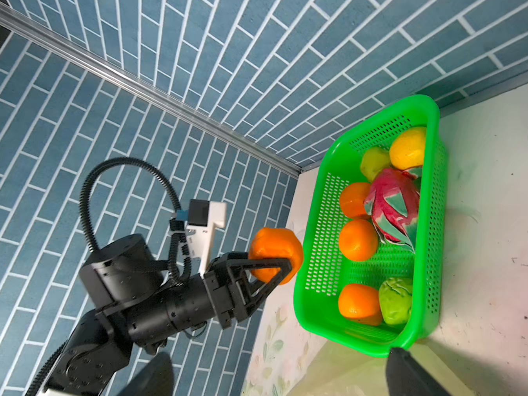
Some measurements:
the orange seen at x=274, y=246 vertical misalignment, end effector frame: down 3.8 inches
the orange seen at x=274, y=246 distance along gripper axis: 8.4 inches
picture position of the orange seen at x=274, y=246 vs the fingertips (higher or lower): higher
